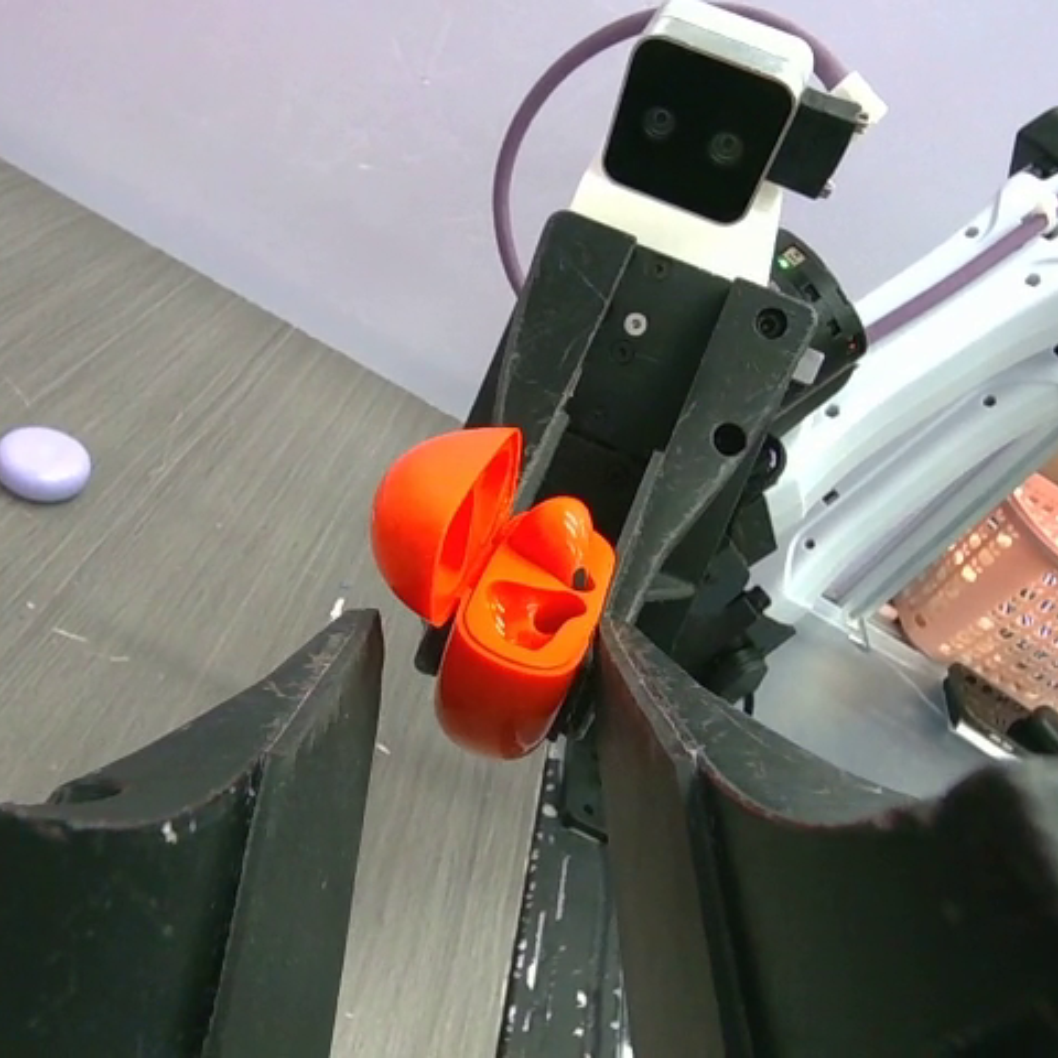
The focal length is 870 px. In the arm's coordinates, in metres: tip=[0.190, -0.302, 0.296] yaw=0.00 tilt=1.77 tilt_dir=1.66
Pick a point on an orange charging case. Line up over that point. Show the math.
Orange charging case: pixel (519, 583)
Spot straight below the gripper: (483, 630)
Gap right in the image ≈ -0.002 m
Gap up in the image ≈ -0.005 m, ignoring height (the point only appears above the landing spot because of the viewpoint)
Image right, in the arm's axes = (cos(yaw), sin(yaw)) = (cos(0.00), sin(0.00)) = (1.000, 0.000)
Image up, in the arm's axes = (-sin(yaw), cos(yaw)) = (0.000, 1.000)
Move = gap right * image right + gap up * image up = -0.002 * (1.000, 0.000) + (-0.005) * (0.000, 1.000) = (-0.002, -0.005) m
Goal = tip + move = (0.190, -0.302) + (-0.002, -0.005) = (0.188, -0.307) m
Length of the move = sqrt((-0.002)^2 + (-0.005)^2) = 0.005 m
Lined up before moving (within 0.02 m)? 0.005 < 0.02, so yes
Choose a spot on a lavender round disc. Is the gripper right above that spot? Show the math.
Lavender round disc: pixel (38, 461)
Spot straight below the gripper: (483, 630)
Gap right in the image ≈ -0.155 m
Gap up in the image ≈ 0.285 m
Image right, in the arm's axes = (cos(yaw), sin(yaw)) = (cos(0.00), sin(0.00)) = (1.000, 0.000)
Image up, in the arm's axes = (-sin(yaw), cos(yaw)) = (0.000, 1.000)
Move = gap right * image right + gap up * image up = -0.155 * (1.000, 0.000) + 0.285 * (0.000, 1.000) = (-0.155, 0.285) m
Goal = tip + move = (0.190, -0.302) + (-0.155, 0.285) = (0.035, -0.017) m
Length of the move = sqrt((-0.155)^2 + 0.285^2) = 0.324 m
Lined up (within 0.02 m)? 0.324 >= 0.02, so no
